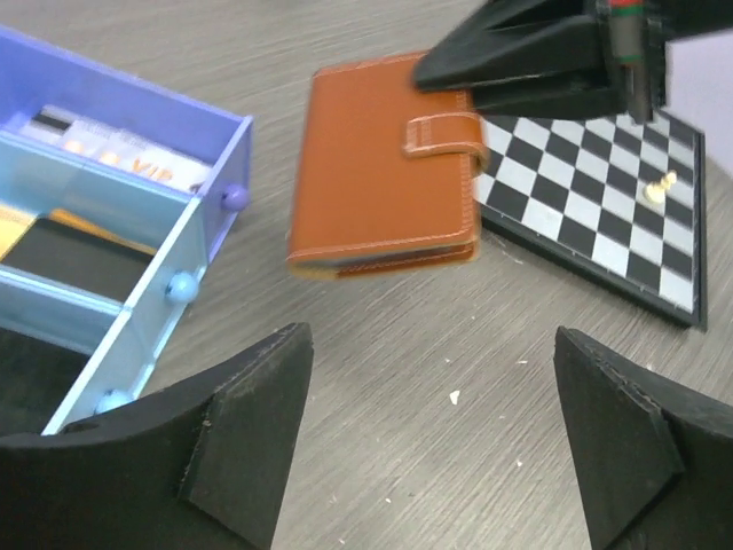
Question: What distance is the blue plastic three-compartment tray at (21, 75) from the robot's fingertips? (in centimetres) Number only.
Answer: 35.0

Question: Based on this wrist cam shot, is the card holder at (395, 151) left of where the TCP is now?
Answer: yep

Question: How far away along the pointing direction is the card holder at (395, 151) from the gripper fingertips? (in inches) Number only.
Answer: 3.5

